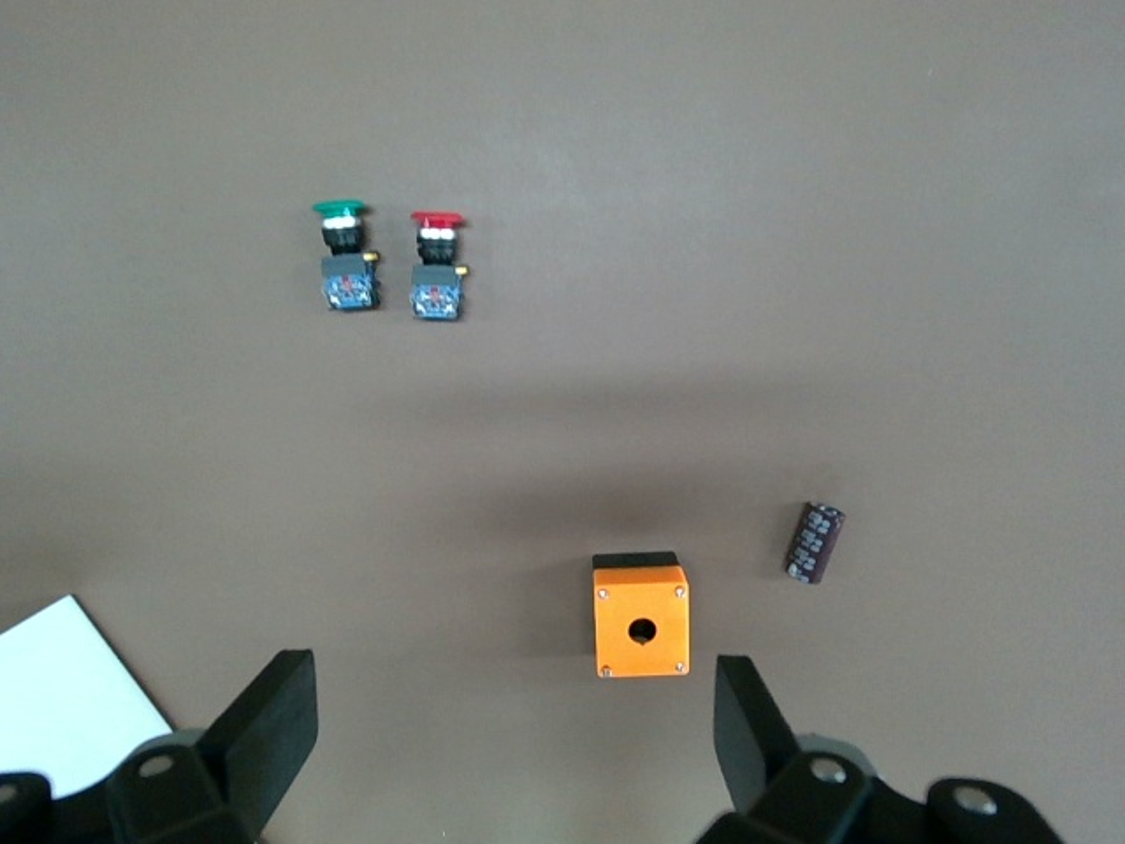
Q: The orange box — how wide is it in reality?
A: roughly 2.8 inches
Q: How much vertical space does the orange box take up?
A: roughly 2.4 inches
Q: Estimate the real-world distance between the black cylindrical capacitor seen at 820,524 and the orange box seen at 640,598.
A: roughly 6.2 inches
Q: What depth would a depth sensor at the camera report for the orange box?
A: roughly 20.6 inches
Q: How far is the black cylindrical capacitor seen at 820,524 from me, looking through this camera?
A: roughly 21.5 inches
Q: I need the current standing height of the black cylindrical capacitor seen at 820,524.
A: roughly 1.1 inches
